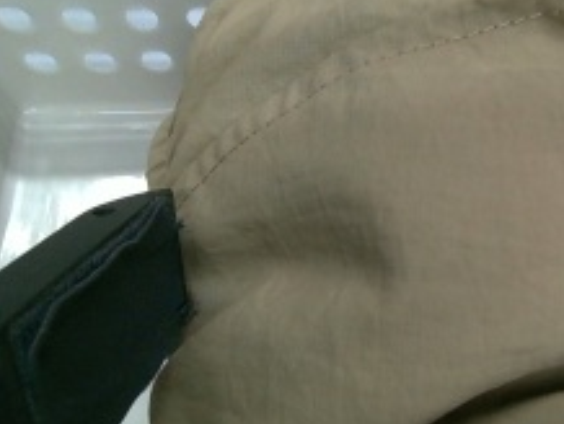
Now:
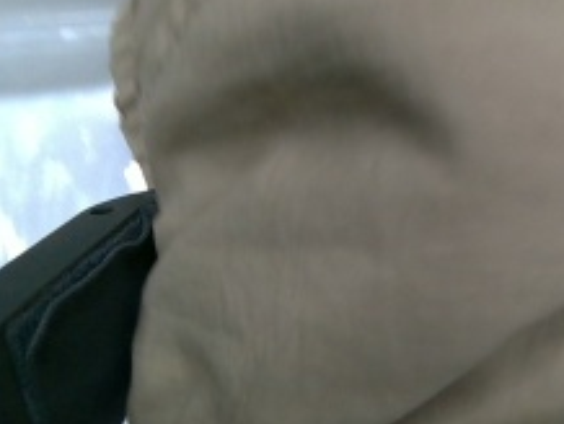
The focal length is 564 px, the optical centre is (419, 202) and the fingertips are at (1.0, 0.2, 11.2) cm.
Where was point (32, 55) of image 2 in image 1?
[91, 142]
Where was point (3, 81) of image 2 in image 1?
[63, 163]
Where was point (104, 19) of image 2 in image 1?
[151, 121]
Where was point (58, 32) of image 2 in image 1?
[114, 125]
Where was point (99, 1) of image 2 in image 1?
[150, 103]
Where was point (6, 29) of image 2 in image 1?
[71, 121]
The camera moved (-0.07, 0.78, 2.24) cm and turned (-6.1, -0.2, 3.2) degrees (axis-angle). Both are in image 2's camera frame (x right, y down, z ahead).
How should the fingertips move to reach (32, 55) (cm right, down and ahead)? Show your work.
Same point in image 1: (91, 142)
Lens distortion: small
With the camera's turn undone = (91, 142) rotated by (6.1, 0.2, -3.2) degrees = (84, 99)
Disparity in x = 84 − 32 = 52 px
Pixels from centre = 84 − 419 = -335 px
Depth = (focal length × move right − pixels from centre × move ahead) / disparity = (564 × (-0.07) − (-335) × 2.24) / 52 = (-39.48 − (-750.4)) / 52 = 710.92 / 52 = 13.7 cm
Right of the camera = (x − centre x) × depth / focal length = (32 − 419) × 13.7 / 564 = -9.4 cm
Down from the camera = (y − centre y) × depth / focal length = (55 − 202) × 13.7 / 564 = -3.6 cm
From the fingertips = (right, down, depth) − fingertips = (-9.4, -3.6, 13.7) − (1.0, 0.2, 11.2) = (-10.4, -3.8, 2.5) cm
Would the fingertips close on that exact spot? no
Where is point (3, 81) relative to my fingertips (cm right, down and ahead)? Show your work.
Same point in image 1: (63, 163)
Lens distortion: small
With the camera's turn undone = (63, 163) rotated by (6.1, 0.2, -3.2) degrees = (58, 122)
Disparity in x = 58 − 3 = 55 px
Pixels from centre = 58 − 419 = -361 px
Depth = (focal length × move right − pixels from centre × move ahead) / disparity = (564 × (-0.07) − (-361) × 2.24) / 55 = (-39.48 − (-808.64)) / 55 = 769.16 / 55 = 14.0 cm
Right of the camera = (x − centre x) × depth / focal length = (3 − 419) × 14.0 / 564 = -10.3 cm
Down from the camera = (y − centre y) × depth / focal length = (81 − 202) × 14.0 / 564 = -3.0 cm
From the fingertips = (right, down, depth) − fingertips = (-10.3, -3.0, 14.0) − (1.0, 0.2, 11.2) = (-11.3, -3.2, 2.8) cm
Would the fingertips close on that exact spot? no
